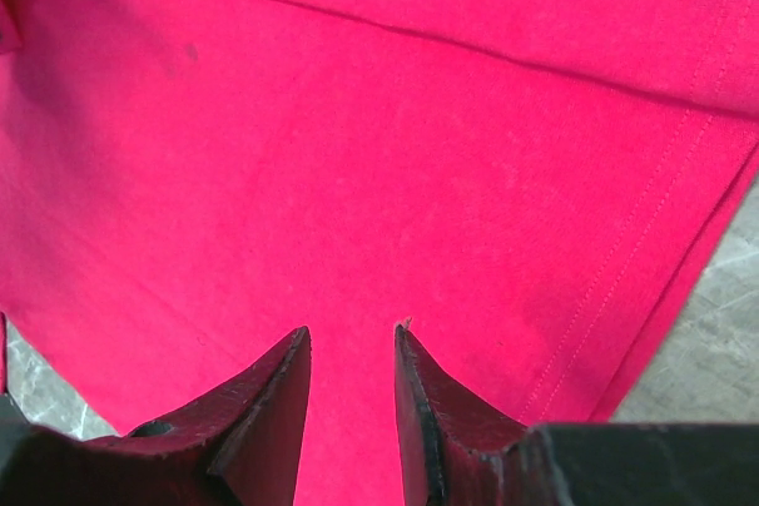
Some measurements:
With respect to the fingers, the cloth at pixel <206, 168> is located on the left.
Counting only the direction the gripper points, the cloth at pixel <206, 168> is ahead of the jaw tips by fourteen centimetres.
